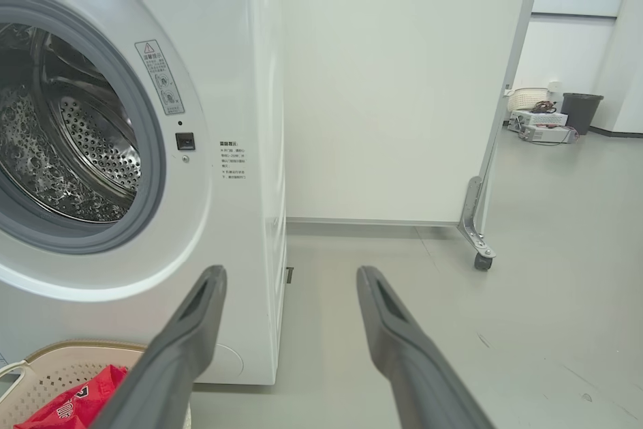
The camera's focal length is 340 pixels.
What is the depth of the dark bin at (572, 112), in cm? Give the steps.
Real size ~ 24.3 cm
Edges: (560, 110), (593, 116)
Size in pixels = sqrt((593 - 560)**2 + (116 - 110)**2) = 34 px
Distance = focal length * real size / size in pixels = 340 * 24.3 / 34 = 243.0 cm
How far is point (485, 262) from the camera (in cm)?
95.8
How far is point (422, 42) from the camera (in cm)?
84.8
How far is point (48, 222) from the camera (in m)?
0.508
